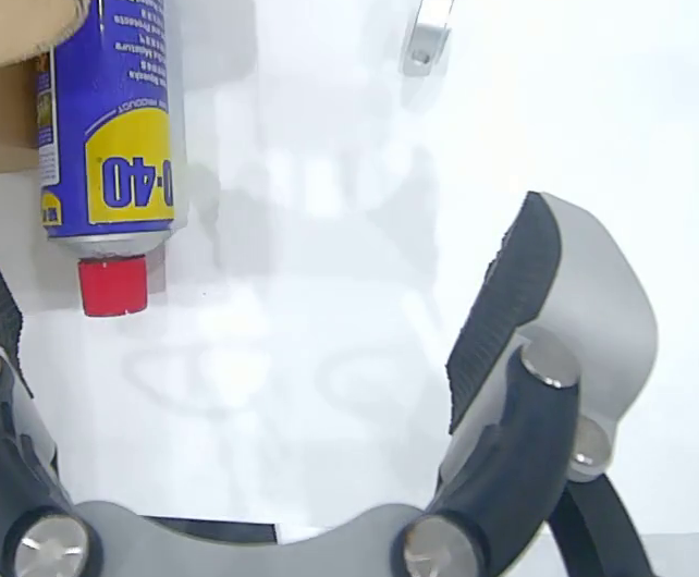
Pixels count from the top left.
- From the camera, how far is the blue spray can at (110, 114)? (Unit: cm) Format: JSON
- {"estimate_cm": 22.1}
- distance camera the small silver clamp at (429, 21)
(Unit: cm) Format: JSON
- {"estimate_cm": 21.8}
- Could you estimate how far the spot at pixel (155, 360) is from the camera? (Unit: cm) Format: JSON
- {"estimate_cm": 30.2}
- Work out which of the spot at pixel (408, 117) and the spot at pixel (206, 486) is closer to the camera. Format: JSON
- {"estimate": "spot at pixel (408, 117)"}
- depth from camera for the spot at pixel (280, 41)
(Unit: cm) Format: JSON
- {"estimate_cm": 26.5}
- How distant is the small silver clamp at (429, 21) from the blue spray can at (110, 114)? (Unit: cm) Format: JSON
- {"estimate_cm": 15.1}
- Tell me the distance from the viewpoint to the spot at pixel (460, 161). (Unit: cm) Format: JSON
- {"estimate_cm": 27.3}
